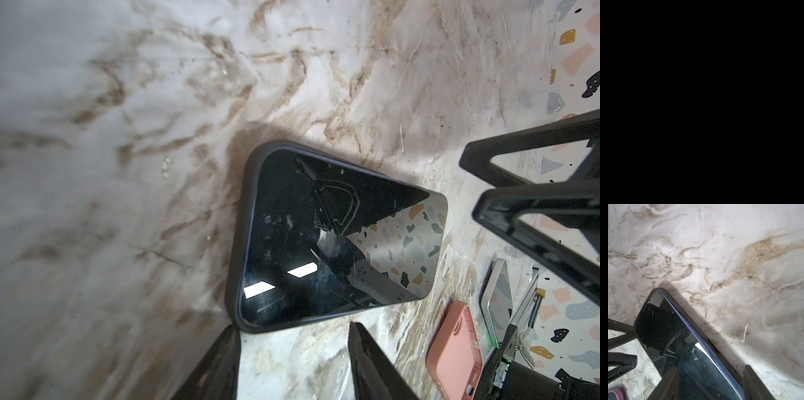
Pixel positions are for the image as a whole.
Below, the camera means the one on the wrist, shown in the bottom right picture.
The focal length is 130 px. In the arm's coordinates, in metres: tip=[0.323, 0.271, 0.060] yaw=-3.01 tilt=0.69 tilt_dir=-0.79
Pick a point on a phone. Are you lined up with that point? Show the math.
Phone: pixel (698, 363)
Where the gripper would land if lowered vertically: (728, 353)
Offset right in the picture: about -0.027 m
Offset up in the picture: about -0.009 m
Picture right, in the arm's axes = (cos(yaw), sin(yaw)) = (cos(-3.01), sin(-3.01)) = (-0.991, -0.131)
Picture up, in the arm's axes = (-sin(yaw), cos(yaw)) = (0.131, -0.991)
Move = offset right * picture right + offset up * picture up = -0.027 * (-0.991, -0.131) + (-0.009) * (0.131, -0.991) = (0.026, 0.012) m
Target = tip + move = (0.323, 0.271) + (0.026, 0.012) = (0.349, 0.283) m
Length of the move = sqrt(0.026^2 + 0.012^2) = 0.029 m
Lined up (within 0.02 m)? 0.029 >= 0.02, so no
